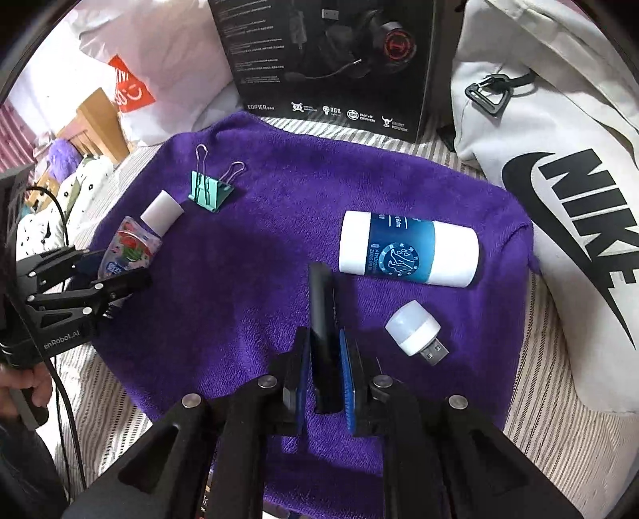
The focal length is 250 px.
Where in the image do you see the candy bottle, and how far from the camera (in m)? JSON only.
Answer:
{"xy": [135, 243], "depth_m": 0.150}

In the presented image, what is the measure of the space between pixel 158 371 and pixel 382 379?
0.496 feet

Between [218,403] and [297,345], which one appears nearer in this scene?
[218,403]

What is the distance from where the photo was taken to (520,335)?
93 mm

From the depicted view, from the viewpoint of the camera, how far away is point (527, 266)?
0.108m

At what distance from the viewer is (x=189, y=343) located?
0.142m

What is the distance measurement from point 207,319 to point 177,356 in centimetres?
3.5

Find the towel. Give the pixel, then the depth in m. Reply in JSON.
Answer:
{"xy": [239, 300], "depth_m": 0.150}

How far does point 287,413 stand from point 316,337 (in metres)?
0.053

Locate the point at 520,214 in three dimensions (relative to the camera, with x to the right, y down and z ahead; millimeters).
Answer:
(122, -36, 114)

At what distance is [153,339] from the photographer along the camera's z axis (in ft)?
0.473

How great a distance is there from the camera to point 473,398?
98mm

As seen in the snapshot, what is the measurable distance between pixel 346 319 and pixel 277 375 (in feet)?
0.213

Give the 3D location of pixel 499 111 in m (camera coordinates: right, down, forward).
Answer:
(0.120, -0.110, 0.109)

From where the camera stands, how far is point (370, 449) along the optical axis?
0.347ft

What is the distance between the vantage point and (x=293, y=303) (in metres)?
0.146

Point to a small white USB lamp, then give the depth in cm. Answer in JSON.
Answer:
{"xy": [415, 333], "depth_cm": 11.0}

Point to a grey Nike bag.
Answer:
(559, 179)

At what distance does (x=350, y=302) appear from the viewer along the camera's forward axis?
0.142 metres

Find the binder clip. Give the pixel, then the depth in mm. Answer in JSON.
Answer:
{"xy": [210, 189], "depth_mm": 175}

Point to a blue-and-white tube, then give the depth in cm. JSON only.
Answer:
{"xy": [407, 249], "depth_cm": 11.7}

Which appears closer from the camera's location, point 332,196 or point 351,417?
point 351,417

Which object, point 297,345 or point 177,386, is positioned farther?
point 177,386
